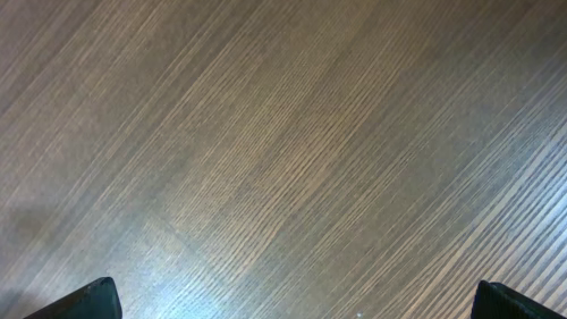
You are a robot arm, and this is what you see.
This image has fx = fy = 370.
**distance camera pixel <287, 236>
Tell me briefly.**
12.1 inches from the camera.

**How far is pixel <380, 111> located from pixel <287, 236>? Answer in a sentence.**
That's roughly 5.1 inches.

**Pixel <476, 182> vs pixel <160, 150>: is the first one nearer the camera? Write 1 for yes and 0 for no.**
1

**Compute the depth of pixel <223, 175> in camera coordinates. Tell me briefly.**
Approximately 12.5 inches.

**Need depth of pixel <425, 284> from the camera. Tell me briefly.**
Close to 11.3 inches.

**From the camera, how far is pixel <284, 8>? Answer in a sentence.**
Its depth is about 12.4 inches.

**Camera-to-pixel <380, 111> range? Tell me briefly.**
11.7 inches from the camera.

